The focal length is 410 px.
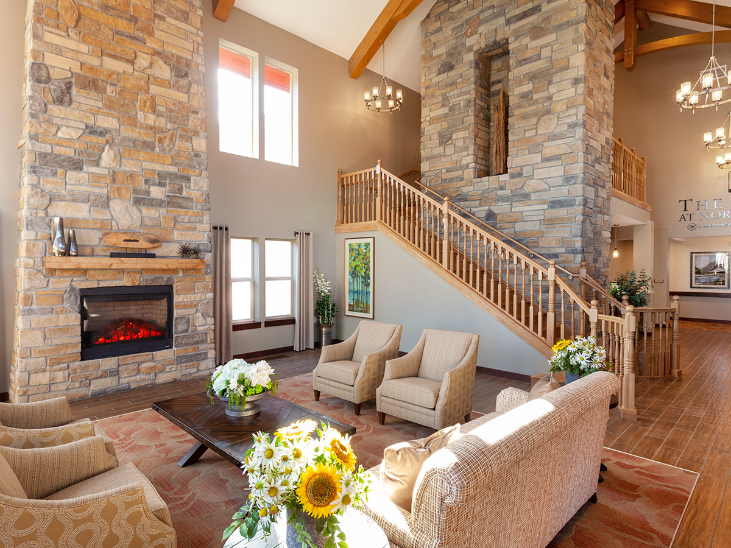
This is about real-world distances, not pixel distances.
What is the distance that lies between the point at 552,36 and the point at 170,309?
745cm

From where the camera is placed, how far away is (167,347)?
5.64m

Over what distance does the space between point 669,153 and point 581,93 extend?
6.30 metres

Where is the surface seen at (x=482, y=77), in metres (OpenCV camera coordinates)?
(2.31, -3.92, 8.30)

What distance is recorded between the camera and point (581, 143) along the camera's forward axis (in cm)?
666

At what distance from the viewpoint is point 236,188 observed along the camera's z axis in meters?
6.92

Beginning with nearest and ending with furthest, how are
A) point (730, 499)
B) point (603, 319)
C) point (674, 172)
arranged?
point (730, 499), point (603, 319), point (674, 172)

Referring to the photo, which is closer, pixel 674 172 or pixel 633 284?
pixel 633 284

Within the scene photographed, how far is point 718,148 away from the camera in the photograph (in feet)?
33.2

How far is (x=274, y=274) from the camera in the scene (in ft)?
25.2

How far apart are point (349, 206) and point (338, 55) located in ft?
10.2

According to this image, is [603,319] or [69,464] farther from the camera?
[603,319]

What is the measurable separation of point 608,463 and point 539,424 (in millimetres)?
2104

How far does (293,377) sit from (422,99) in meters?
6.41

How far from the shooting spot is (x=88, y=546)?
1636mm

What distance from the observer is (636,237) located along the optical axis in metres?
11.0

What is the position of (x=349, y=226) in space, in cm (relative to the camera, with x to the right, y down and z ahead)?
(-31, -93, 805)

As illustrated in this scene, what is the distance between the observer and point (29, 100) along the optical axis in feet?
14.8

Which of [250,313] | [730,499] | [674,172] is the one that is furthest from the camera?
[674,172]

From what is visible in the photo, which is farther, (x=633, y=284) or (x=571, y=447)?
(x=633, y=284)

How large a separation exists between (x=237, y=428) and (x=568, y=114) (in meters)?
6.83

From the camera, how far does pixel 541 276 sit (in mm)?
5646

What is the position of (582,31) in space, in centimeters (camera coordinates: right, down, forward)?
(343, -383, 663)
